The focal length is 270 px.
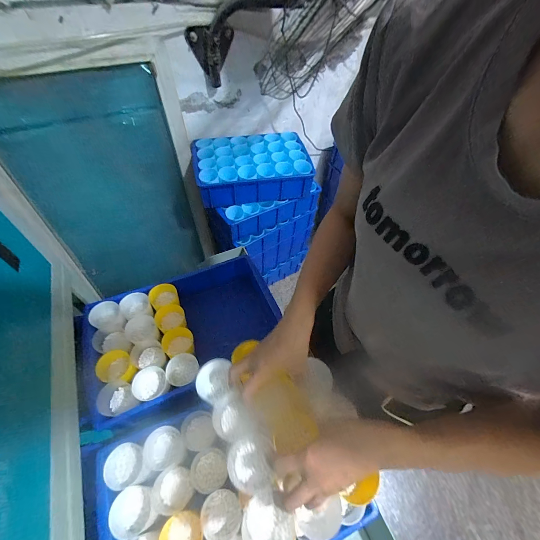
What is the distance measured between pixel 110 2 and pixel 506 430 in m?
1.165

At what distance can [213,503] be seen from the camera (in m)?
0.454

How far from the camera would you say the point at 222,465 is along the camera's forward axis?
1.580 ft

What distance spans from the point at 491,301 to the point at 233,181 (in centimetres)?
79.7

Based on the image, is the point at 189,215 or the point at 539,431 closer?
the point at 539,431

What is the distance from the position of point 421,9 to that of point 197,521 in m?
0.688

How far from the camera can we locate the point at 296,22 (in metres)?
0.682

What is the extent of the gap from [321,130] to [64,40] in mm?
917

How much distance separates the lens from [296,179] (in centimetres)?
92.1

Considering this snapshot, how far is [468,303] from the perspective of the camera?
19.5 cm

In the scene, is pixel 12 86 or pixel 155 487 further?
pixel 12 86

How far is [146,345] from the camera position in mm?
594

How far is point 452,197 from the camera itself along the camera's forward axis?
196mm

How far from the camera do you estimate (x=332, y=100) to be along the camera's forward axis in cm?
115.3

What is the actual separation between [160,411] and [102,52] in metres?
0.893

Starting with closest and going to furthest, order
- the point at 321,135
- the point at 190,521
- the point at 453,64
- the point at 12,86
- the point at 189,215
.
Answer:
the point at 453,64 < the point at 190,521 < the point at 12,86 < the point at 189,215 < the point at 321,135

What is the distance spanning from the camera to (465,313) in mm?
197

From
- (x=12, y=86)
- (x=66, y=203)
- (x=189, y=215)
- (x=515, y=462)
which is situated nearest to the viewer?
(x=515, y=462)

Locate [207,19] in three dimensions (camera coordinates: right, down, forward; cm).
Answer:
(-17.7, -70.9, 76.3)

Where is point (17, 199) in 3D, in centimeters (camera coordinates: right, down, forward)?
(-75.4, -21.0, 80.5)

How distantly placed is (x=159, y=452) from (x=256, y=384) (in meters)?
0.270

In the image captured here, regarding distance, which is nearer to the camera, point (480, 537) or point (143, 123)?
point (143, 123)

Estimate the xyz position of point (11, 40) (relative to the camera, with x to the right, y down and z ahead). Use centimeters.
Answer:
(-63.4, -56.1, 66.0)
